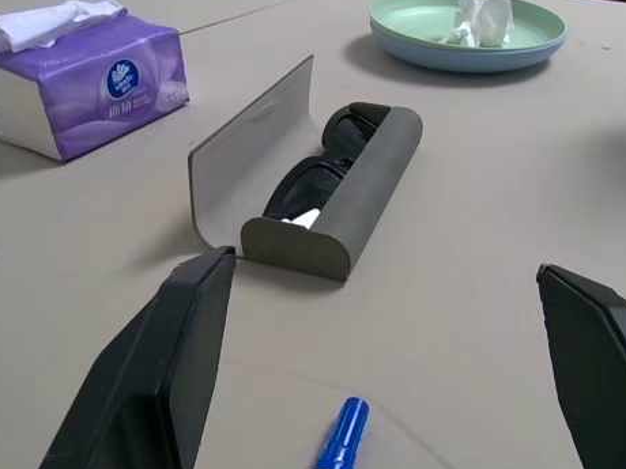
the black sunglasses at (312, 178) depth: 29.0 centimeters
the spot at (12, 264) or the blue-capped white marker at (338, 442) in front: the blue-capped white marker at (338, 442)
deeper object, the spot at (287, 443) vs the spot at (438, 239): the spot at (438, 239)
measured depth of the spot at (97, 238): 29.7 centimeters
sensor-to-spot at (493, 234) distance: 28.8 centimeters
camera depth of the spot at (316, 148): 36.8 centimeters
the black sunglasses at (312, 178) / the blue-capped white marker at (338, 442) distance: 14.7 centimeters
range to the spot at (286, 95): 33.2 centimeters
